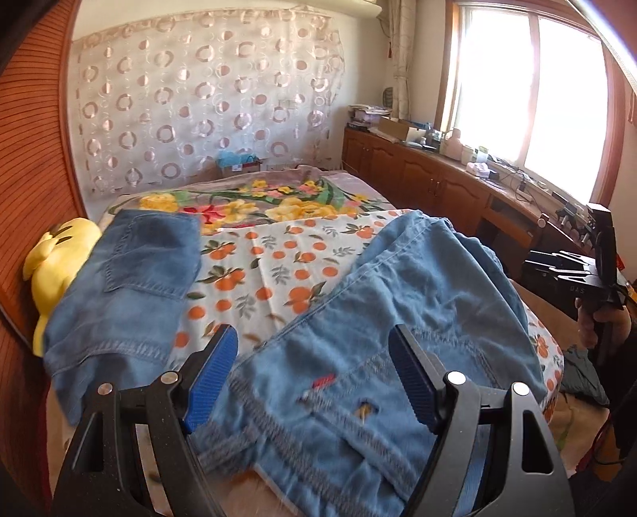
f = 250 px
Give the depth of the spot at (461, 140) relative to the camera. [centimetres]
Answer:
136.3
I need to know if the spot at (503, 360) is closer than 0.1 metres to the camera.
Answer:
No.
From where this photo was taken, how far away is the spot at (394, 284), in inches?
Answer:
11.1
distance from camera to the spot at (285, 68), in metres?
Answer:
1.444
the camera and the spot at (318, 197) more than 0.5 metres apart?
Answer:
Yes.
